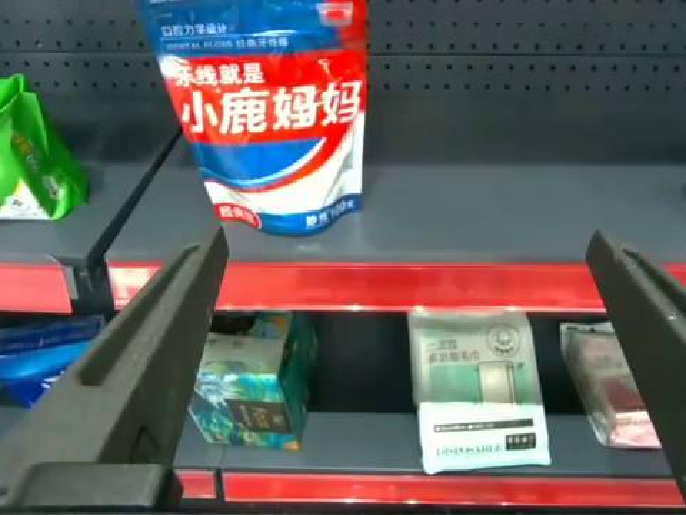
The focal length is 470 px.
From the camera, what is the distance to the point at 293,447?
69.1cm

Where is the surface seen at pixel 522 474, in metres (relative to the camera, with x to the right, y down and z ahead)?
(0.250, 0.303, 0.633)

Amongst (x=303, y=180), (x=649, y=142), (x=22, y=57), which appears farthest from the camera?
(x=22, y=57)

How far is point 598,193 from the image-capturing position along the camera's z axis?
1.391 ft

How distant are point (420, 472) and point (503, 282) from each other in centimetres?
39.6

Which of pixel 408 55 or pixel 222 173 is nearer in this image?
pixel 222 173

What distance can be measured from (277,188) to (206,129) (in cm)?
6.9

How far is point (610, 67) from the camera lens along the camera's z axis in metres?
0.552

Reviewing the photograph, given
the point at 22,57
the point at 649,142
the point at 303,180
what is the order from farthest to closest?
the point at 22,57
the point at 649,142
the point at 303,180

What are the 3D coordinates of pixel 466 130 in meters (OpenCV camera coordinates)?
(0.140, -0.143, 0.525)

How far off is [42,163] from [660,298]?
484mm

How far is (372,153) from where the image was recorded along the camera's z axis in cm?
49.6

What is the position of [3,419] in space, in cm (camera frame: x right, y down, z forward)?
(-57.1, 27.4, 82.2)

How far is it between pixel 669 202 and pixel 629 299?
1.282ft

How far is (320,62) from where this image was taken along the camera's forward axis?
0.343 m

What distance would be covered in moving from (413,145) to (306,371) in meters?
0.393

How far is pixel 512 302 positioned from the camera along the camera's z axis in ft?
1.215

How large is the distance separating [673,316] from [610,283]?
0.080 ft

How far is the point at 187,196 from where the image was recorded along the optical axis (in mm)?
468

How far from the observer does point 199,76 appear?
0.352 meters

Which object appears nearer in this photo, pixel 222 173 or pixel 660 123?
pixel 222 173

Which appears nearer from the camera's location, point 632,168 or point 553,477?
point 632,168

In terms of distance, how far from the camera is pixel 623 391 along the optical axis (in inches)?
26.65
